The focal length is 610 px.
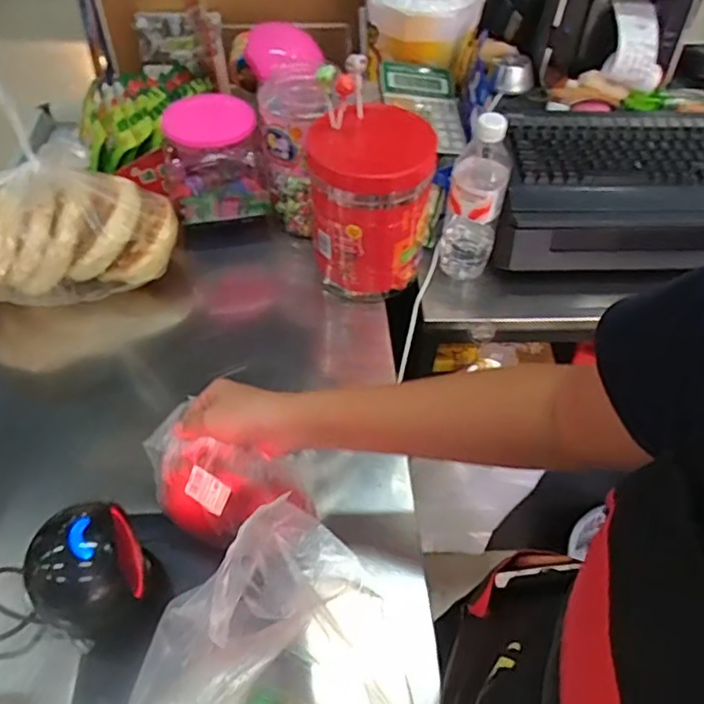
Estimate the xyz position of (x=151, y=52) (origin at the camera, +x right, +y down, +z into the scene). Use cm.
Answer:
(-31.6, -47.2, 96.0)

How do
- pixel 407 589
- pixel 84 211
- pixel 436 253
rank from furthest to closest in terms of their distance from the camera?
pixel 436 253
pixel 84 211
pixel 407 589

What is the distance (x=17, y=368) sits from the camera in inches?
32.24

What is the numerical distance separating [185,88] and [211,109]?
5.65 inches

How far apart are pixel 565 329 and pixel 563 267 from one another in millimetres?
84

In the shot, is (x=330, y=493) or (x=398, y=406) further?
(x=330, y=493)

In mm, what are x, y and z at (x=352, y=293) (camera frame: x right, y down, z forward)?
(1, -78, 808)

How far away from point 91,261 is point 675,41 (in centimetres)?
86.5

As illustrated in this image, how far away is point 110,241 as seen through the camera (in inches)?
29.12

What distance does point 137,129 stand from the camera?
0.870 metres

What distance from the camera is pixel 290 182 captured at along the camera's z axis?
847mm

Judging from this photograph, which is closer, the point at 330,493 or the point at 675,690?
the point at 675,690

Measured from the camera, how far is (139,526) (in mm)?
598

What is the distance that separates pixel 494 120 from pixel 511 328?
0.265 meters

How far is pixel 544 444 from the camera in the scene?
0.446m

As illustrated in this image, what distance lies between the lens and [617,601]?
225 mm

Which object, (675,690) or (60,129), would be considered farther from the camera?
(60,129)

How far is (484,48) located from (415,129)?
0.333m

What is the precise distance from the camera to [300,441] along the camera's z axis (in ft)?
1.611

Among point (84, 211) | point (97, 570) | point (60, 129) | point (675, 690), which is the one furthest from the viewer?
point (60, 129)

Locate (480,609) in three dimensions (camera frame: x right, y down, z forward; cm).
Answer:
(10.2, 20.4, 48.3)

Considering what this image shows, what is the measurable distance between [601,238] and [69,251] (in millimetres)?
666

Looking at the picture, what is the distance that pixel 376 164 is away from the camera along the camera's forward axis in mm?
674
